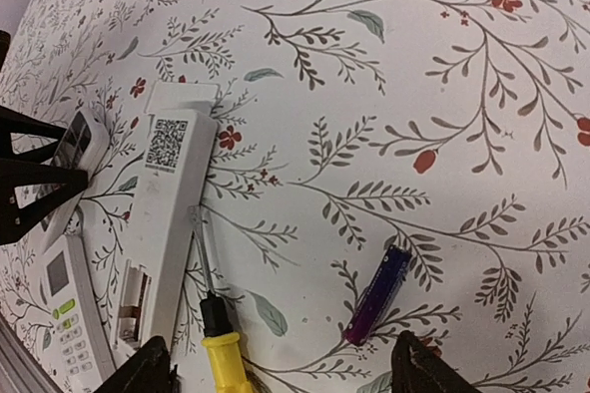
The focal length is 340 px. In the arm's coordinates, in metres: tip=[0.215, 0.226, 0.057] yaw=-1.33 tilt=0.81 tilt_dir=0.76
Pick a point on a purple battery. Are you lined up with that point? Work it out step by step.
Purple battery: pixel (377, 299)
Going straight down, the gripper lands at: (335, 323)
Gap right in the picture: about 0.022 m
Gap up in the picture: about 0.012 m
Picture right, in the arm's axes = (cos(yaw), sin(yaw)) = (cos(-1.33), sin(-1.33)) = (0.238, -0.971)
Picture up, in the arm's axes = (-sin(yaw), cos(yaw)) = (0.971, 0.238)
Move = gap right * picture right + gap up * picture up = 0.022 * (0.238, -0.971) + 0.012 * (0.971, 0.238) = (0.017, -0.019) m
Target = tip + move = (0.215, 0.226) + (0.017, -0.019) = (0.232, 0.207) m
Length of the move = sqrt(0.017^2 + (-0.019)^2) = 0.025 m
Lined up (within 0.02 m)? 0.025 >= 0.02, so no
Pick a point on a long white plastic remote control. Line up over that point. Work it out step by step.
Long white plastic remote control: pixel (85, 350)
Going straight down, the gripper lands at: (335, 323)
Gap right in the picture: about -0.173 m
Gap up in the picture: about -0.040 m
Picture right, in the arm's axes = (cos(yaw), sin(yaw)) = (cos(-1.33), sin(-1.33)) = (0.238, -0.971)
Picture up, in the arm's axes = (-sin(yaw), cos(yaw)) = (0.971, 0.238)
Move = gap right * picture right + gap up * picture up = -0.173 * (0.238, -0.971) + (-0.040) * (0.971, 0.238) = (-0.080, 0.158) m
Target = tip + move = (0.215, 0.226) + (-0.080, 0.158) = (0.135, 0.384) m
Length of the move = sqrt((-0.080)^2 + 0.158^2) = 0.177 m
Lined up to begin with (within 0.02 m)? 0.177 >= 0.02, so no
